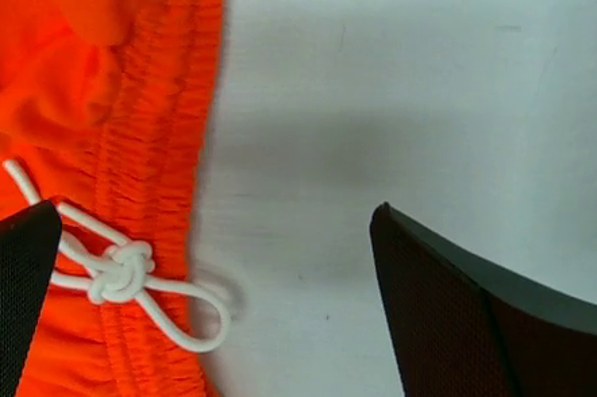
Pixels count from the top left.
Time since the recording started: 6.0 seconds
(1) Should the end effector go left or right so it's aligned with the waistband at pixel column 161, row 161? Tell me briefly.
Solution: Going by the photo, left.
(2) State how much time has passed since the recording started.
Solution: 6.0 seconds
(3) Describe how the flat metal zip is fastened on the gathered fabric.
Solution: There is no metal zip visible on the gathered fabric; it has a knotted cord.
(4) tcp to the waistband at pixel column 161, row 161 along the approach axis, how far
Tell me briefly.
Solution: 6.9 cm along the approach axis.
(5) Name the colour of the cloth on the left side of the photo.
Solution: Bright orange
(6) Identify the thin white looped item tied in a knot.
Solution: A drawstring
